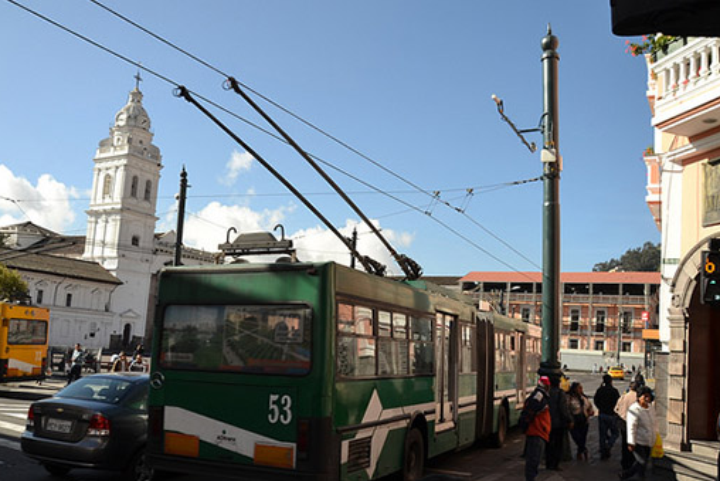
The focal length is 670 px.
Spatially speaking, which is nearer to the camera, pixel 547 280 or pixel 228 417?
pixel 228 417

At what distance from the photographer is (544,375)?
12.5 metres

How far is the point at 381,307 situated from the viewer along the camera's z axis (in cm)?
909

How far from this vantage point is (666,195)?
52.2 ft

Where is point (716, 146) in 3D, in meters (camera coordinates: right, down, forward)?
(6.85, -1.80, 13.14)

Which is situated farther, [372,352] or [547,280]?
[547,280]

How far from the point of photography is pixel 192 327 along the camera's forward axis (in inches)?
333

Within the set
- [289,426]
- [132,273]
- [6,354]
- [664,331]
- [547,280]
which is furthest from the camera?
[132,273]

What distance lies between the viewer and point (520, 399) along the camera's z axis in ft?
57.7

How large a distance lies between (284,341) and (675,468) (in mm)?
8348

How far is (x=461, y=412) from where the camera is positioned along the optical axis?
12.2 m

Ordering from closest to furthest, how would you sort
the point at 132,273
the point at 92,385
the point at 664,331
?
the point at 92,385, the point at 664,331, the point at 132,273

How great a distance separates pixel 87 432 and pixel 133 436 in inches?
23.2

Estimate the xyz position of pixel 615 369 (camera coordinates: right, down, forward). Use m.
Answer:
(25.26, 12.75, 66.99)

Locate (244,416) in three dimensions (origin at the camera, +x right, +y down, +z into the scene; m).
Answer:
(-1.35, 2.06, 7.82)

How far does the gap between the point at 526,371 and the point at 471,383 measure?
6.10 metres

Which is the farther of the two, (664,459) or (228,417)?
(664,459)

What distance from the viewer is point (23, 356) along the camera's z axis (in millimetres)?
21562

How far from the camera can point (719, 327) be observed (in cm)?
1350

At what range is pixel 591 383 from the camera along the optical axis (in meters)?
54.1

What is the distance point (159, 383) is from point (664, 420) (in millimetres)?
10664

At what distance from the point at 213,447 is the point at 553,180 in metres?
8.15

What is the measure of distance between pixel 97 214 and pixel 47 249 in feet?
213
